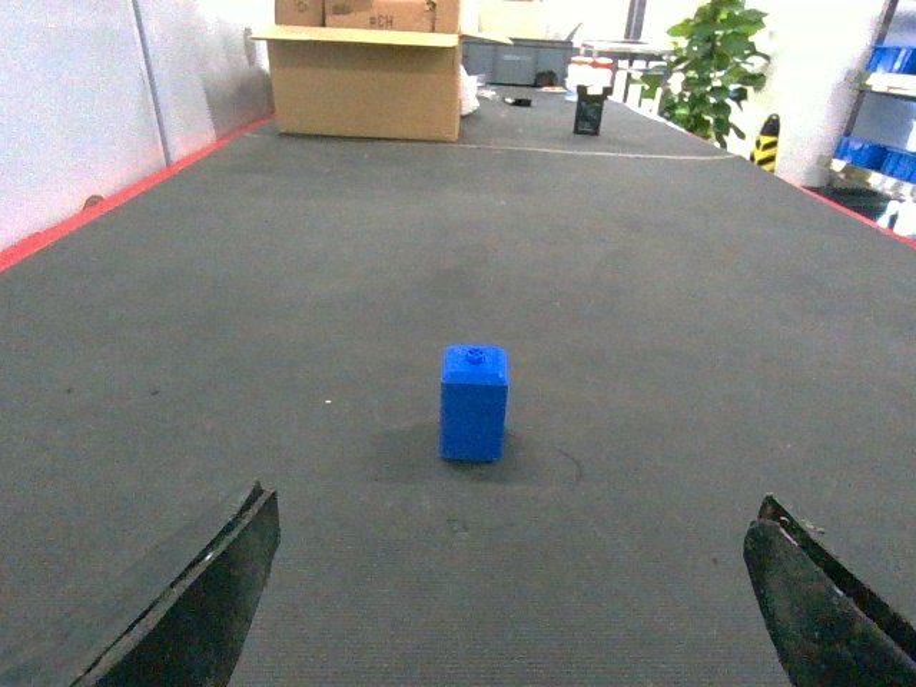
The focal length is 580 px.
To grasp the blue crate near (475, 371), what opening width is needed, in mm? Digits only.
45

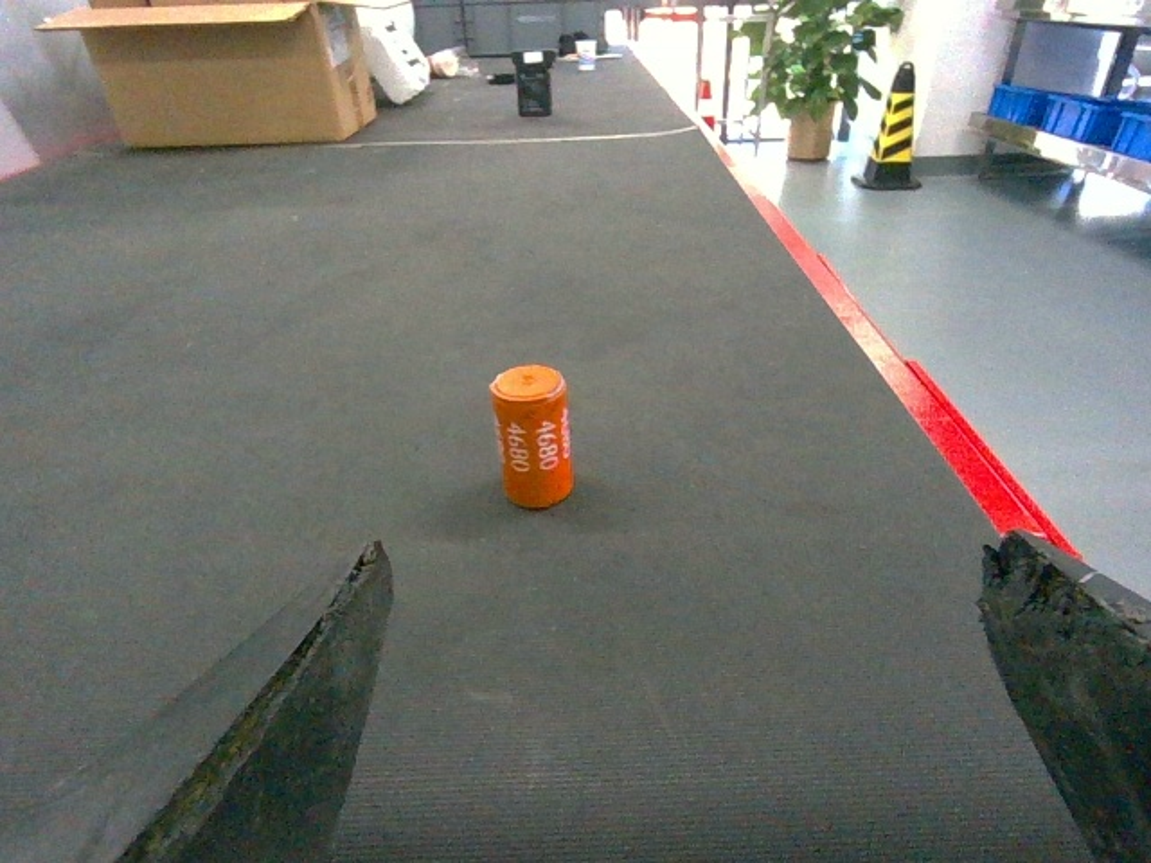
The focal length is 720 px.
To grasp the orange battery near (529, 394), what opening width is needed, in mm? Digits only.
41

